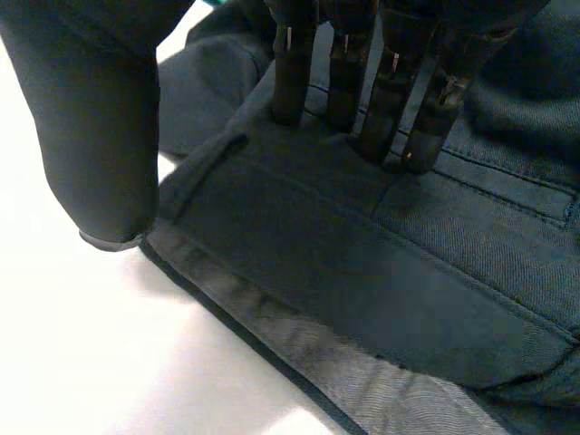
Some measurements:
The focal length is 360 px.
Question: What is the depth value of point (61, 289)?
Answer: About 212 millimeters.

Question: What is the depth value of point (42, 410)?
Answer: About 178 millimeters.

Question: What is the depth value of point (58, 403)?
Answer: About 180 millimeters.

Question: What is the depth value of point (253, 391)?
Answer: About 192 millimeters.

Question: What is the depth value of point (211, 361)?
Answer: About 199 millimeters.

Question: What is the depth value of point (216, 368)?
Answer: About 197 millimeters.

